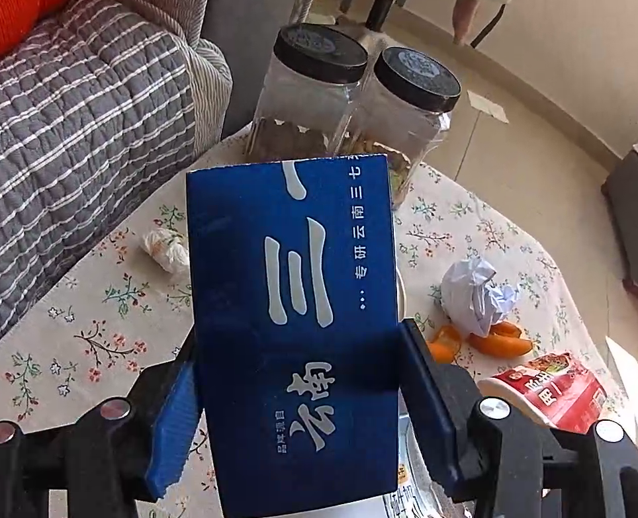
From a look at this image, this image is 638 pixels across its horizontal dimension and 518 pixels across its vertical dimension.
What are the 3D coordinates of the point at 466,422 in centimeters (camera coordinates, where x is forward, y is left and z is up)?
(7.8, -3.1, -3.5)

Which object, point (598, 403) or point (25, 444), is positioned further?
point (598, 403)

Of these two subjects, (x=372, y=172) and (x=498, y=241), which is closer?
(x=372, y=172)

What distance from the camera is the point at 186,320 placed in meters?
0.322

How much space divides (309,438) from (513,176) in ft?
4.031

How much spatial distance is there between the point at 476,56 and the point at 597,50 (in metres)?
0.557

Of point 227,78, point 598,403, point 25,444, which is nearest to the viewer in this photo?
point 25,444

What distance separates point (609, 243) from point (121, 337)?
4.675 feet

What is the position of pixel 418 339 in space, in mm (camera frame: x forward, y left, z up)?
(105, -26, -22)

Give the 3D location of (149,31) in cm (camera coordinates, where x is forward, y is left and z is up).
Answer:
(31.2, 15.6, 20.9)

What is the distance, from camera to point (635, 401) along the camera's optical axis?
78.6cm

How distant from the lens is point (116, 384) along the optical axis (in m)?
0.274

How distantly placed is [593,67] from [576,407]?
5.384ft

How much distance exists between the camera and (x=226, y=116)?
18.36 inches

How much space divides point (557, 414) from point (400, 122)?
1.026ft

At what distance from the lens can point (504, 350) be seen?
0.390 meters

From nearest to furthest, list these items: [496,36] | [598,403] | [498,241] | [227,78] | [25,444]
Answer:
[25,444]
[598,403]
[227,78]
[498,241]
[496,36]

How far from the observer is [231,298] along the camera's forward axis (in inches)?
4.03

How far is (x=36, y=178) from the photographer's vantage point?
0.801 feet

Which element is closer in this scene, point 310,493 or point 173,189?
point 310,493

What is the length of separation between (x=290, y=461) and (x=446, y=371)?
0.050m

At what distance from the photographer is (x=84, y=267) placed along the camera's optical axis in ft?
1.024

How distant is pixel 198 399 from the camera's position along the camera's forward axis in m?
0.100
